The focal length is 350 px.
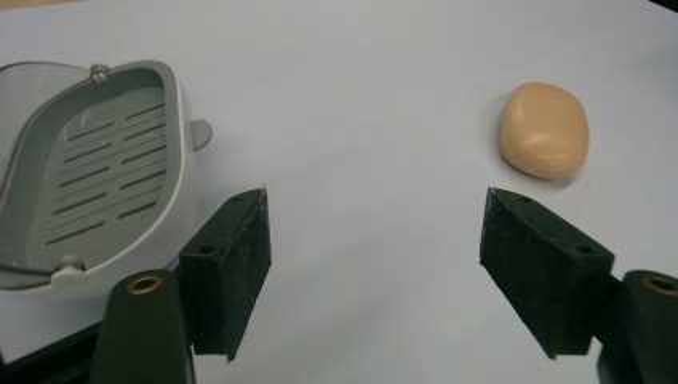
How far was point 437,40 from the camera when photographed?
332 millimetres

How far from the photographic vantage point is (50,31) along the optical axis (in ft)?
0.957

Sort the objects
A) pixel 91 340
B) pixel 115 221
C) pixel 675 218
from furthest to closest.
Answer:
1. pixel 675 218
2. pixel 115 221
3. pixel 91 340

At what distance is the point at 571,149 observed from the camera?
0.221 metres

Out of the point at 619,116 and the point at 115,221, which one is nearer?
the point at 115,221

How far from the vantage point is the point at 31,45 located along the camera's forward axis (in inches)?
10.91

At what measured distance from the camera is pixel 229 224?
3.17 inches

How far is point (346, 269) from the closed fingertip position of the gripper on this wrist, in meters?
0.073

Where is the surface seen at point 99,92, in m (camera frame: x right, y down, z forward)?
(-0.135, -0.057, 0.195)

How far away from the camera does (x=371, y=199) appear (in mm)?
208

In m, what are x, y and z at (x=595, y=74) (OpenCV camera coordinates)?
(0.236, -0.108, 0.316)

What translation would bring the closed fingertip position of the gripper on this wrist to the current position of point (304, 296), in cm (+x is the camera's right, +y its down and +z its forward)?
(-2.6, 4.3, 5.5)

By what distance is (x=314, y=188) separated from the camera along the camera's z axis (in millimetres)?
210

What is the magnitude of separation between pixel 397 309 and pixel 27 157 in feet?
0.632

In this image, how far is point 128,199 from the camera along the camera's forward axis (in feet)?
0.499

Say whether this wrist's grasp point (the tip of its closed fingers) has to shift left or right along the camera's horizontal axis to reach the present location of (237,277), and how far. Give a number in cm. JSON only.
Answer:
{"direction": "left", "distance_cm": 3.2}

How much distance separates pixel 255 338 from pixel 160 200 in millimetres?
73

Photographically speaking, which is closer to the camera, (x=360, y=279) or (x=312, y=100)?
(x=360, y=279)

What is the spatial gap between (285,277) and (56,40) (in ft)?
0.943

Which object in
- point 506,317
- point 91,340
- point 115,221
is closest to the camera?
point 91,340

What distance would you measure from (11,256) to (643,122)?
1.341ft

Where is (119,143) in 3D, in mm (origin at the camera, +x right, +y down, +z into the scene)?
(-112, -25, 175)

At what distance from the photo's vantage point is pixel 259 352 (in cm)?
15.1

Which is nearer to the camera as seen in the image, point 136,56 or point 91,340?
point 91,340

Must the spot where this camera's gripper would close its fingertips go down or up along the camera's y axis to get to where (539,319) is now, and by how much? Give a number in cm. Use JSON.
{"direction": "down", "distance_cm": 2.1}

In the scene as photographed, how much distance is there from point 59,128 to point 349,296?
179 mm

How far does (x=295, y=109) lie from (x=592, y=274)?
21.7 cm
